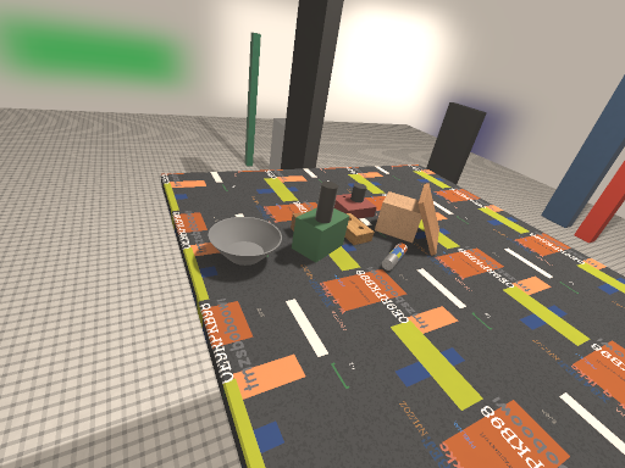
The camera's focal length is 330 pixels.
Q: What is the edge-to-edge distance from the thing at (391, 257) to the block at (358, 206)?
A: Approx. 10.8 cm.
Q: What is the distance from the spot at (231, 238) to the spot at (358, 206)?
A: Approx. 25.6 cm.
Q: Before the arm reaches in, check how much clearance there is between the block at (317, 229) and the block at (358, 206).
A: Approx. 7.6 cm.
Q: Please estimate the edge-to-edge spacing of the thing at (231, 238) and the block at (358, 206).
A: Approx. 17.0 cm.
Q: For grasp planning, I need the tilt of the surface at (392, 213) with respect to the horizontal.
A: Approx. 90°.
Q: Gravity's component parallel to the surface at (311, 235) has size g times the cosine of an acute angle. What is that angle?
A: Approx. 0°.
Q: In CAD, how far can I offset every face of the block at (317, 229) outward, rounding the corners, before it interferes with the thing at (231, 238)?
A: Approx. 2.4 cm.
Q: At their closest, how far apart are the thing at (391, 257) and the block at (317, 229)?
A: Approx. 7.2 cm.
